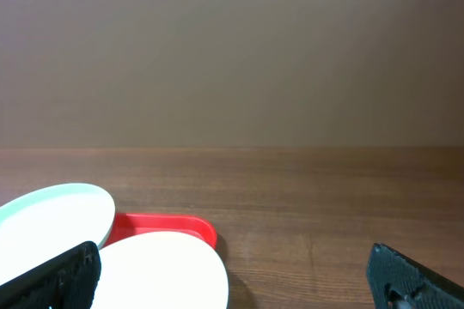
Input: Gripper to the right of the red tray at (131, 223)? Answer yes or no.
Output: Yes
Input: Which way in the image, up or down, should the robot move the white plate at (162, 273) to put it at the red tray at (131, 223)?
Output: Up
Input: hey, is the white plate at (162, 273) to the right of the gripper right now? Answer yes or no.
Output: No
